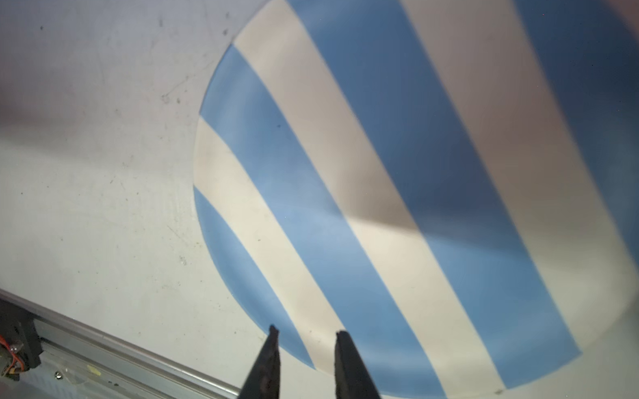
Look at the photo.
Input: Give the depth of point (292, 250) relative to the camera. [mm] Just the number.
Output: 157
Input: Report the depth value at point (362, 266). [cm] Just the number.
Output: 14.8
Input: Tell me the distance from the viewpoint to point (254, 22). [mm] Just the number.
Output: 118
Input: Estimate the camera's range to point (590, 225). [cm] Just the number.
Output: 11.4
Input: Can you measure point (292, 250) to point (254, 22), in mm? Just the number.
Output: 109
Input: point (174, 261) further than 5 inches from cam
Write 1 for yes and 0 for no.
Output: 1
